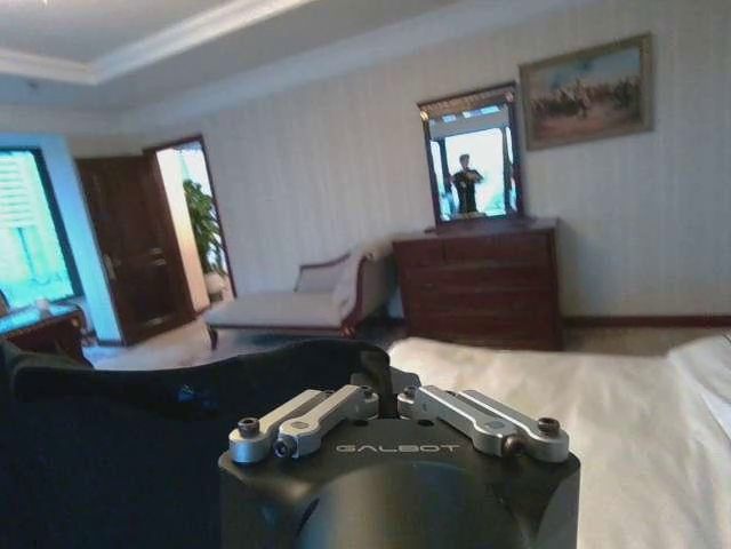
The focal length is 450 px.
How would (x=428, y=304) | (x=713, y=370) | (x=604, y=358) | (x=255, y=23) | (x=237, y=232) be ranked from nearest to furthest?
(x=713, y=370) → (x=604, y=358) → (x=255, y=23) → (x=428, y=304) → (x=237, y=232)

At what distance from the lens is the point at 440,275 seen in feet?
10.958

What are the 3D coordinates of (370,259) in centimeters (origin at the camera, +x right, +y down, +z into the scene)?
(7.3, -12.9, 327.4)

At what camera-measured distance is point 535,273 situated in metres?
3.040

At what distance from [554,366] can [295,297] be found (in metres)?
2.892

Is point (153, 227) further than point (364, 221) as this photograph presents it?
Yes

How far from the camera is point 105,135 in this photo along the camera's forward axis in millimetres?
4739

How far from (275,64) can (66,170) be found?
2.402m

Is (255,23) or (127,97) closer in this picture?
(255,23)

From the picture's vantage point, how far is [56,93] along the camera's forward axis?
12.465 ft

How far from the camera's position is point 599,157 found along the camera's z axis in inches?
123.20

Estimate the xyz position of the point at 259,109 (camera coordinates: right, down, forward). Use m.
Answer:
(-0.953, -1.583, 4.213)

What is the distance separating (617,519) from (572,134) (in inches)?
114.13

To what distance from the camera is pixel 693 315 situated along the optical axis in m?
3.103

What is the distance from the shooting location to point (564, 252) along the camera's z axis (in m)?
3.376

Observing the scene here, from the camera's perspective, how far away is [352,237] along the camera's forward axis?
413.3 cm

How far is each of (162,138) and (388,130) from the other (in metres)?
2.651

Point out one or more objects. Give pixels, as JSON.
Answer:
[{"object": "black fabric", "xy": [114, 446]}]
